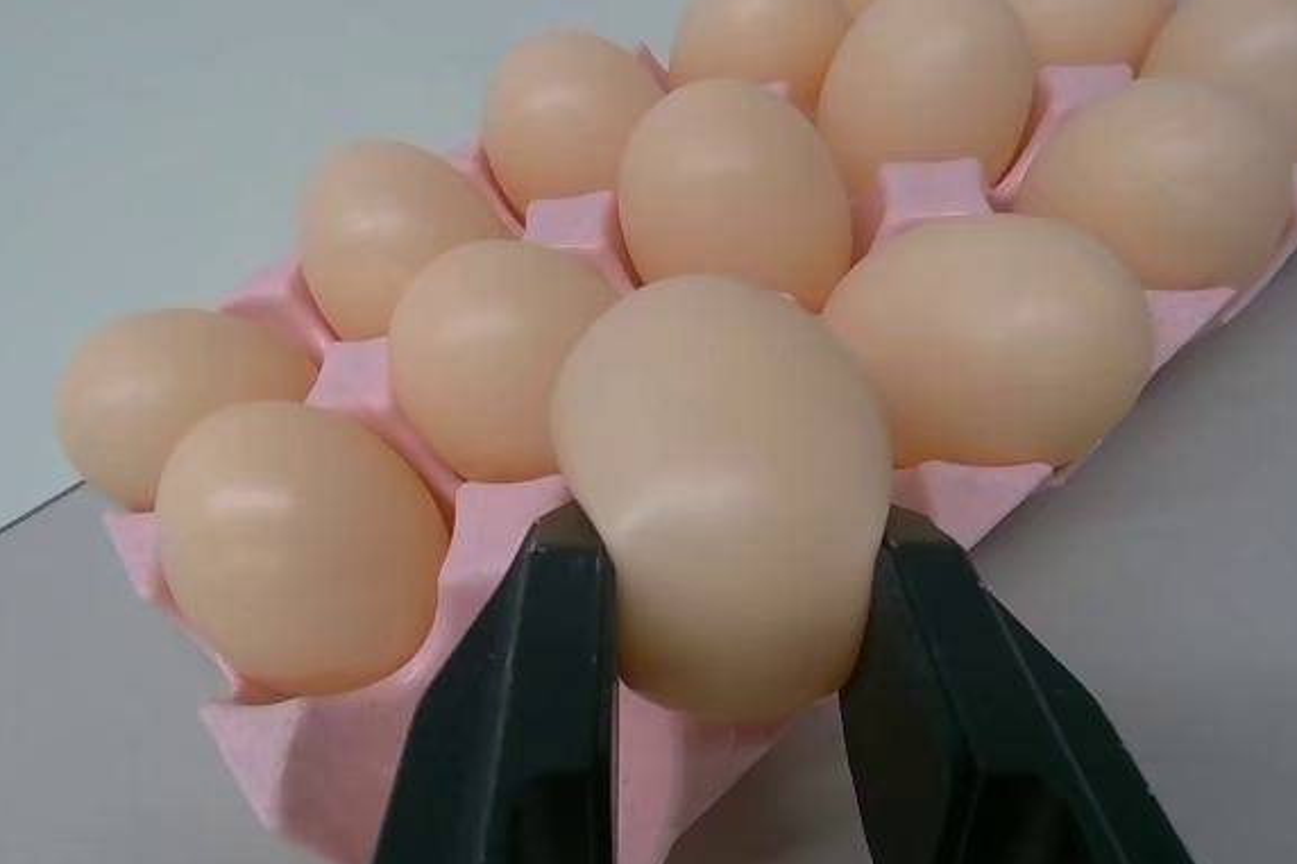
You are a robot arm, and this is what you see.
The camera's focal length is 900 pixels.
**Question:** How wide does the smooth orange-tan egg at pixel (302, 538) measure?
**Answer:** About 4.4 cm.

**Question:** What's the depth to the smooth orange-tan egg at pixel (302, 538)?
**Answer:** About 12.1 cm.

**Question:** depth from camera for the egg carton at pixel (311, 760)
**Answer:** About 11.5 cm.

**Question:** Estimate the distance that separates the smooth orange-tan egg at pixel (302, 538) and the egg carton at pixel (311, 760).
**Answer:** About 2.9 cm.

